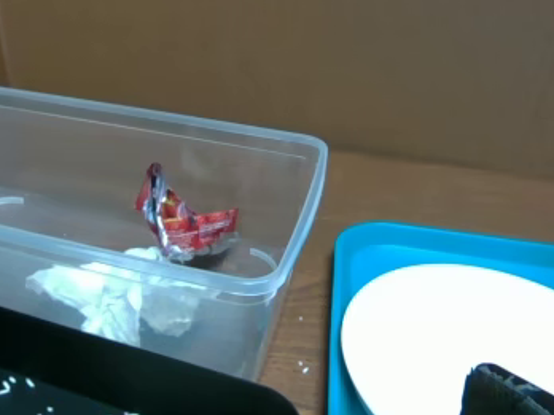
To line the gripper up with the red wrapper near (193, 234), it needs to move 16 mm left.
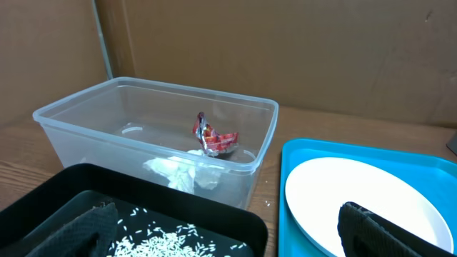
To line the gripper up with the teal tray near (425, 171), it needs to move 335 mm right.
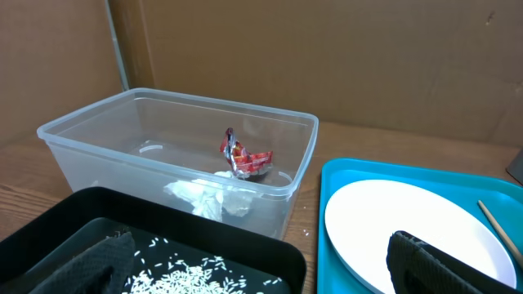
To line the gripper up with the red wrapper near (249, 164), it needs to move 16 mm left.
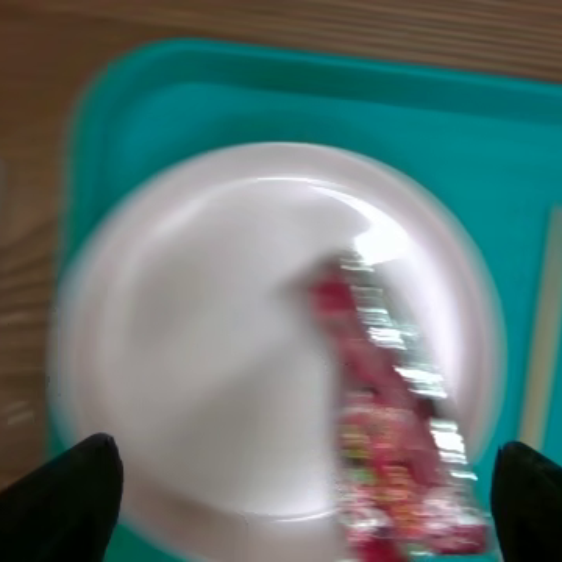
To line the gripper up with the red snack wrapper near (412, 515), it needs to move 46 mm right.
